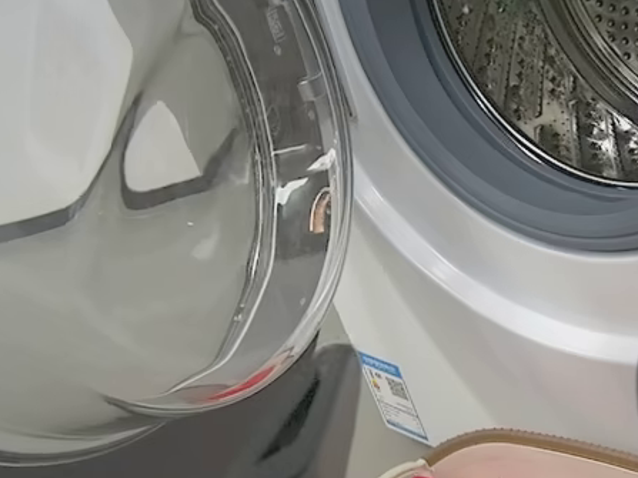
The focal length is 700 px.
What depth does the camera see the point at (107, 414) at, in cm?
approx. 35.3 centimeters

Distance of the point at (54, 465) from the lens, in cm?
approx. 33.6 centimeters

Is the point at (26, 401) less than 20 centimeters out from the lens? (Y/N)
N

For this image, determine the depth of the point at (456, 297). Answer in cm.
approx. 54.3 centimeters

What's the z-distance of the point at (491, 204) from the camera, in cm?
approx. 49.2 centimeters

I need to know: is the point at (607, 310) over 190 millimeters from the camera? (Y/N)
Y

